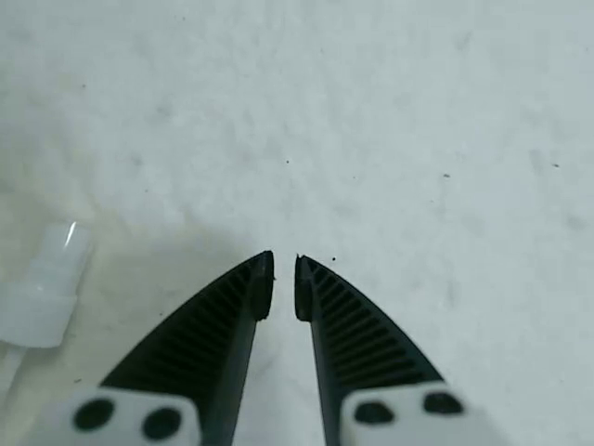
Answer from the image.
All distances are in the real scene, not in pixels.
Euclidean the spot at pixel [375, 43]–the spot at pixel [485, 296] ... 0.106 m
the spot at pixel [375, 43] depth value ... 0.162 m
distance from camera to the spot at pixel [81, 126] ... 0.153 m
